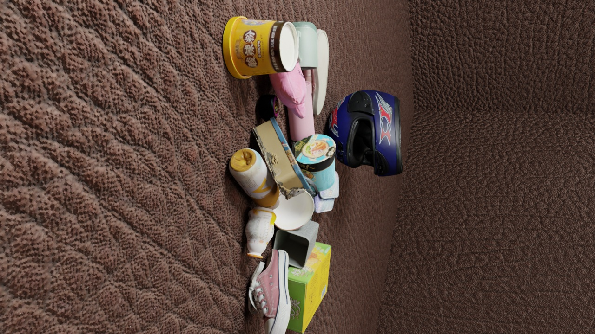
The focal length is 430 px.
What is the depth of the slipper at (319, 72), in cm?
118.6
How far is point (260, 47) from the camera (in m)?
0.767
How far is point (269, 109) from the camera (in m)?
0.932
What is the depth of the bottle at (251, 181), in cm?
90.5
